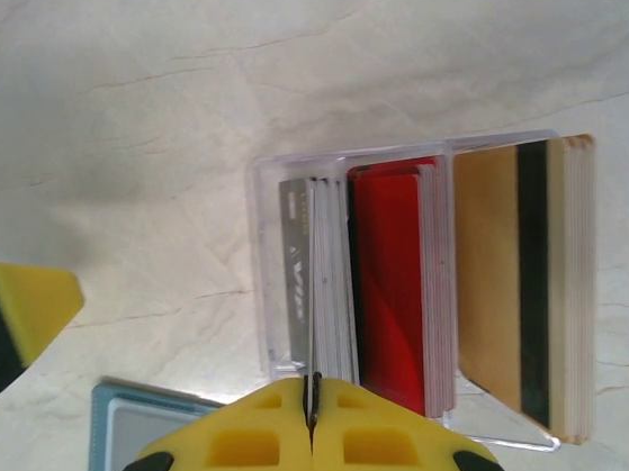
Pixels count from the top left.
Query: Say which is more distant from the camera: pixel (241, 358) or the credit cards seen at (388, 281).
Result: Pixel (241, 358).
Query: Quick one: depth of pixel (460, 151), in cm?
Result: About 20 centimetres.
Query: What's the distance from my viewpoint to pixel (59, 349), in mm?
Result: About 242 millimetres.
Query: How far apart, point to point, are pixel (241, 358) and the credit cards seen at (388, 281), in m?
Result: About 0.11 metres.
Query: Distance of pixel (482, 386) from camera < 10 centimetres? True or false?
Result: False.
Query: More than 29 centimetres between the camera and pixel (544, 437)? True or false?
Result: False.
